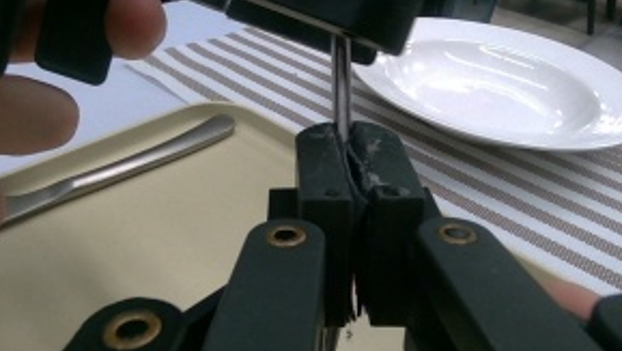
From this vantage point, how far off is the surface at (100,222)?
approximately 222 mm
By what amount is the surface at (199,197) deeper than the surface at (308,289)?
approximately 180 mm
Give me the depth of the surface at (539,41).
approximately 400 mm
